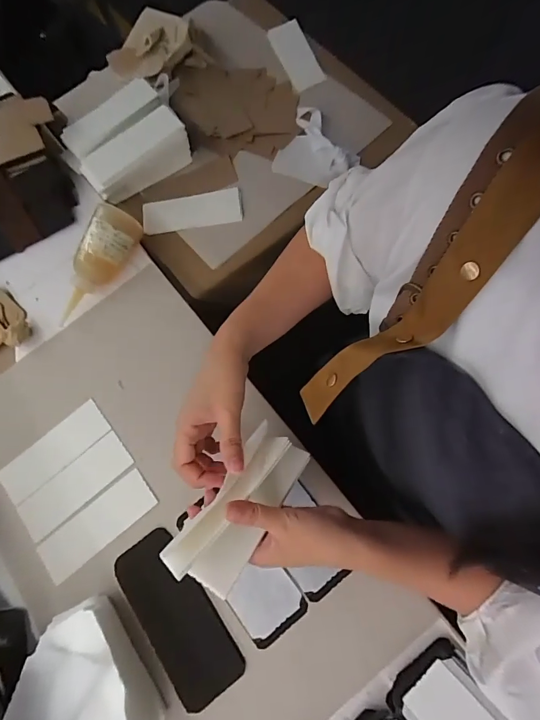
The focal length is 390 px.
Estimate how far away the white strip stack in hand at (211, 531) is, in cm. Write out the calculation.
Edges: (287, 437), (178, 581)
True span ≈ 16.3 cm
Span in pixels = √((287 − 178)² + (581 − 437)²) = 181 px
Depth = focal length × true span / span in pixels = 390 × 16.3 / 181 = 35.1 cm
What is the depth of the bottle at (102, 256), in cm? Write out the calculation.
Edges: (120, 208), (62, 325)
True span ≈ 18.0 cm
Span in pixels = √((120 − 62)² + (325 − 208)²) = 131 px
Depth = focal length × true span / span in pixels = 390 × 18.0 / 131 = 53.6 cm
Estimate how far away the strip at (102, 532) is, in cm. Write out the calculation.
Edges: (45, 568), (147, 486)
True span ≈ 15.9 cm
Span in pixels = √((147 − 45)² + (568 − 486)²) = 131 px
Depth = focal length × true span / span in pixels = 390 × 15.9 / 131 = 47.3 cm
